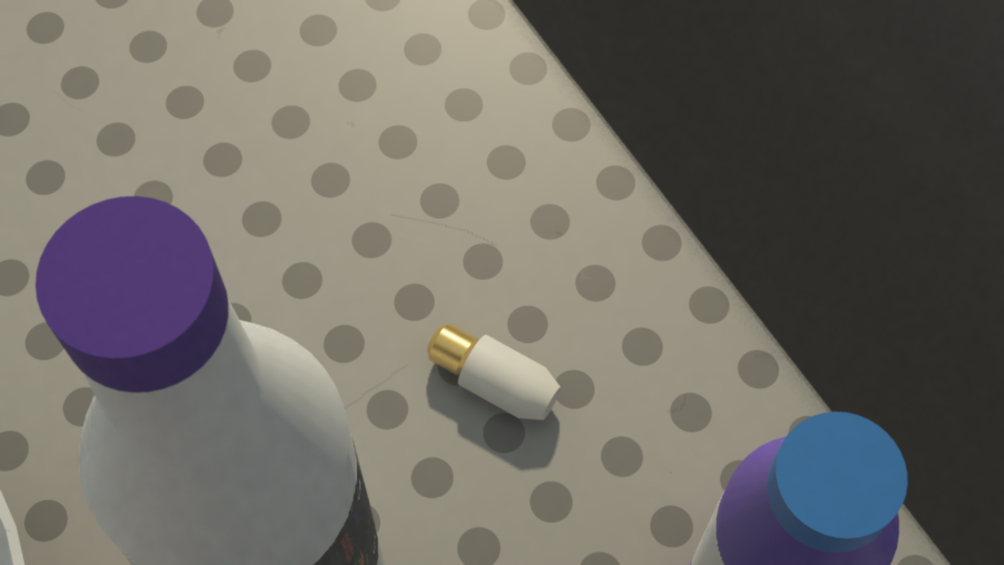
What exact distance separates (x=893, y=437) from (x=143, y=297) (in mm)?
551

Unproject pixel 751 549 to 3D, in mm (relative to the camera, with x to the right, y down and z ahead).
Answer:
(61, 65, 387)

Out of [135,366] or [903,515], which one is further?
[903,515]

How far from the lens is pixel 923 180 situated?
1.973 ft

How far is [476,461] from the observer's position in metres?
0.50

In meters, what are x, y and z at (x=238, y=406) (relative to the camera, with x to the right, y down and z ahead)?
(-0.051, 0.024, 0.306)

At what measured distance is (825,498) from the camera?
1.183 ft

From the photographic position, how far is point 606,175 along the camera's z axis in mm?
537

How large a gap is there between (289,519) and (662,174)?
530mm

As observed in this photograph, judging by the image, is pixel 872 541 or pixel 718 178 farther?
pixel 718 178

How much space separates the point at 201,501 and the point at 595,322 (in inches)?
8.50

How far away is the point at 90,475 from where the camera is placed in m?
0.34

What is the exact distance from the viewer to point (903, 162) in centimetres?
60.7

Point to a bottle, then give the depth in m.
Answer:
(812, 499), 0.360 m

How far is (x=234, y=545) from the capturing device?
0.34 metres

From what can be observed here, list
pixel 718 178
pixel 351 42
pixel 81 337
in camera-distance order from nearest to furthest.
1. pixel 81 337
2. pixel 351 42
3. pixel 718 178

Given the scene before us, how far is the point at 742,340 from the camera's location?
513 millimetres

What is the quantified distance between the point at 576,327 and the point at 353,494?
0.518 ft
